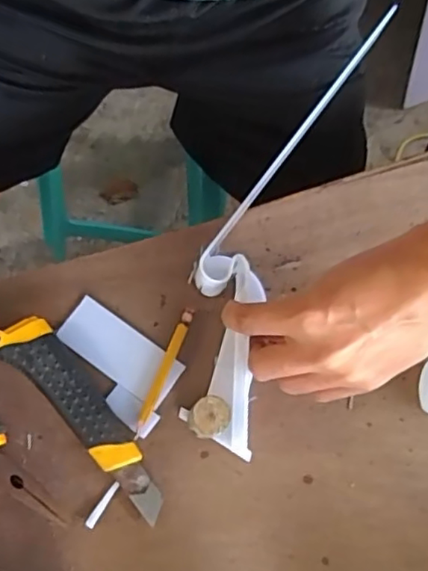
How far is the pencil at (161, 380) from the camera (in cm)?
43.2
